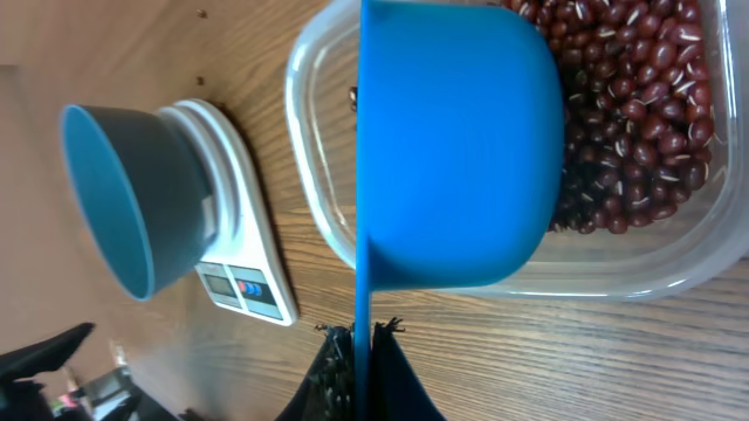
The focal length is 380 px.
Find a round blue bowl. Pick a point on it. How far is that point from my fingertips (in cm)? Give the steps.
Where the fingertips would meet: pixel (370, 347), depth ~ 9.5 cm
Round blue bowl: pixel (136, 174), depth ~ 25.6 cm
Ahead = object depth - fingertip depth = 25.6 - 9.5 = 16.1 cm
Right of the fingertips ~ -16.0 cm
Down from the fingertips ~ -5.8 cm
Total distance = sqrt(ahead**2 + right**2 + down**2) = sqrt(16.1**2 + (-16.0)**2 + (-5.8)**2) = 23.4 cm
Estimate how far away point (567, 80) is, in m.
0.13
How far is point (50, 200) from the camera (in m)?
0.88
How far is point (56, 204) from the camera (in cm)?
88.8
